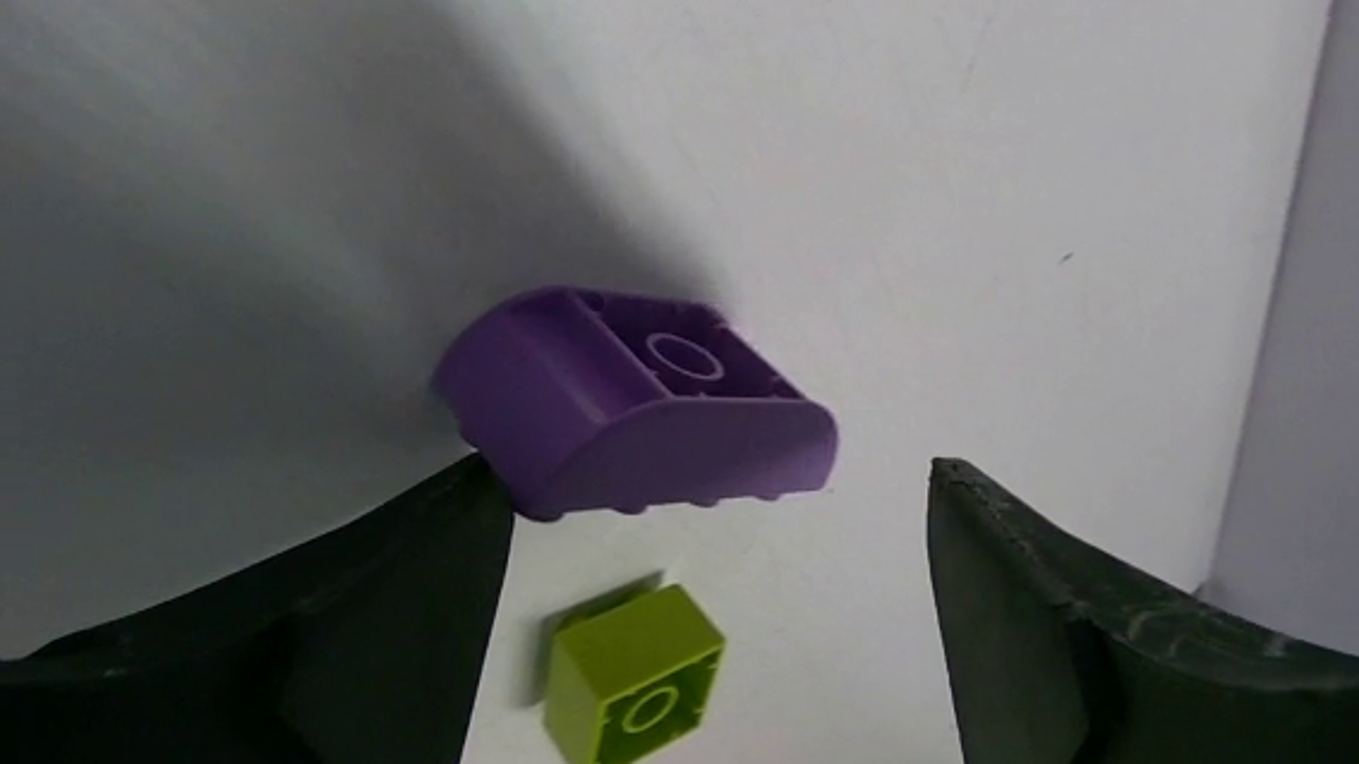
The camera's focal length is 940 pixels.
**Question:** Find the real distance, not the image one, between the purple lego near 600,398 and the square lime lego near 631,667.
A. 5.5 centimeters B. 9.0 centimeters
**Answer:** B

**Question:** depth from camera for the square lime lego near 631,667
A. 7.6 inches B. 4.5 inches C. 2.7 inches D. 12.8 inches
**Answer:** A

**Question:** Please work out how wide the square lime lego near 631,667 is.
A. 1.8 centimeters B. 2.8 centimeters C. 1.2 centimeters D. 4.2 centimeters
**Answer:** D

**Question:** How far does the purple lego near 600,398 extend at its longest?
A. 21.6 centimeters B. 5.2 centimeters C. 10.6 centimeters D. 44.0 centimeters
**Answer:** B

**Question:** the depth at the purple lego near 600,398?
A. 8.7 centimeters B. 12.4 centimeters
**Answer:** B

